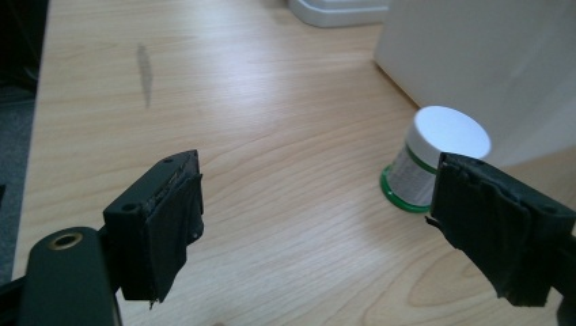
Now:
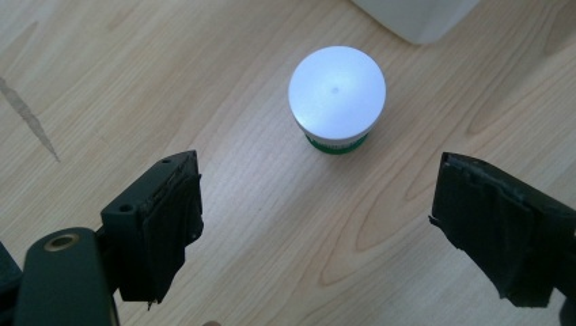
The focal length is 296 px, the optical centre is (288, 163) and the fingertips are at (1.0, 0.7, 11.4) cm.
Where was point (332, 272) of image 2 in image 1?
[377, 315]
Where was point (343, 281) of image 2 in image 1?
out of view
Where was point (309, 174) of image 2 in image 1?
[375, 215]
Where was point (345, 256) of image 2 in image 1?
[396, 303]
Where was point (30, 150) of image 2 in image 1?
[128, 90]
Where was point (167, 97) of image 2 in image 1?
[272, 113]
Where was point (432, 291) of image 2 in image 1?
out of view
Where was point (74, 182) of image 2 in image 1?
[148, 126]
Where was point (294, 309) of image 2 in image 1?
out of view
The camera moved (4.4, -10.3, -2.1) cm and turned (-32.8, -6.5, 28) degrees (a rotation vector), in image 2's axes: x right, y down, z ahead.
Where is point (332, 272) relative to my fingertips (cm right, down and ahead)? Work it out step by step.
Match in image 1: (377, 315)
Lens distortion: small
Corrected for the turn = (377, 315) rotated by (32.8, 6.5, -28) degrees = (427, 78)
Disparity in y = 78 - 272 = -194 px
Pixels from centre = 78 - 163 = -85 px
Depth = (focal length × move down - pixels from centre × move ahead) / disparity = (296 × (-10.3) - (-85) × (-2.1)) / (-194) = (-3048.8 - 178.5) / (-194) = -3227.3 / (-194) = 16.6 cm
Right of the camera = (x - centre x) × depth / focal length = (332 - 288) × 16.6 / 296 = 2.5 cm
Down from the camera = (y - centre y) × depth / focal length = (272 - 163) × 16.6 / 296 = 6.1 cm
Offset = (right, down, depth) - fingertips = (2.5, 6.1, 16.6) - (1.0, 0.7, 11.4) = (1.5, 5.4, 5.2) cm
Is that point where the fingertips would close? no
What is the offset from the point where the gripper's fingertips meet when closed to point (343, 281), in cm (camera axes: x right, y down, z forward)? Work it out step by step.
Match in image 1: out of view, so can't triangulate
Depth by eye ≈ 16.4 cm
Right of the camera = (x - centre x) × depth / focal length = (343 - 288) × 16.4 / 296 = 3.0 cm
Down from the camera = (y - centre y) × depth / focal length = (281 - 163) × 16.4 / 296 = 6.5 cm
Offset = (right, down, depth) - fingertips = (3.0, 6.5, 16.4) - (1.0, 0.7, 11.4) = (2.0, 5.8, 5.0) cm
Is that point where the fingertips would close? no
